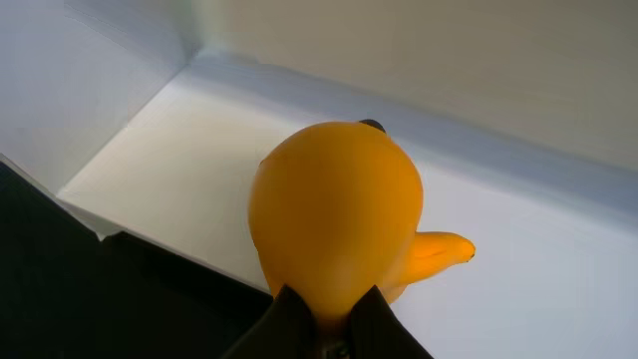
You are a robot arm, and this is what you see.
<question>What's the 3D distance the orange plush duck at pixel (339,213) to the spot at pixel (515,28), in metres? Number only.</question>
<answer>0.214</answer>
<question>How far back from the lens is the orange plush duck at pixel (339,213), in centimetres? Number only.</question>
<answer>7.4</answer>
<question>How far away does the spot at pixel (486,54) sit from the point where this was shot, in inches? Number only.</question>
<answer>9.0</answer>
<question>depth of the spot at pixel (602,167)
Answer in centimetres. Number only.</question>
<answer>26.0</answer>
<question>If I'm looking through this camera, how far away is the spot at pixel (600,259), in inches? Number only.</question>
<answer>8.5</answer>
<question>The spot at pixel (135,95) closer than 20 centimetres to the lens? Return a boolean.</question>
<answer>False</answer>
